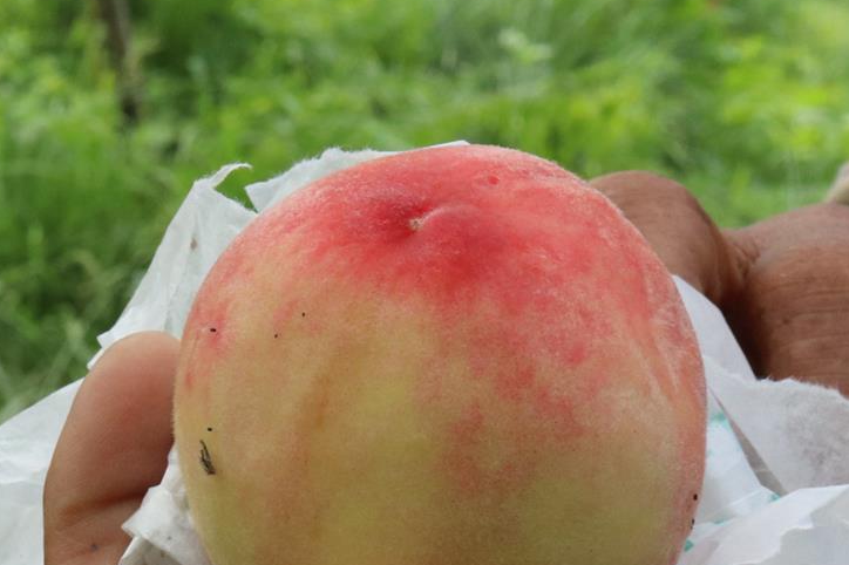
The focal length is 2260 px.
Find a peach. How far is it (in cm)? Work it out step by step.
Location: (441, 395)
Edges: (174, 410), (701, 381)
Size in the image = sqrt((701 - 174)^2 + (410 - 381)^2) = 528 px
True size ≈ 7.6 cm
Depth = focal length * true size / size in the image = 2260 * 7.6 / 528 = 32.5 cm
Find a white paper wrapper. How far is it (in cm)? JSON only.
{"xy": [756, 503], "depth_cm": 37.9}
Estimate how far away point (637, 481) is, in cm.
32.6
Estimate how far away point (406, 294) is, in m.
0.323
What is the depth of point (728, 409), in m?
0.396
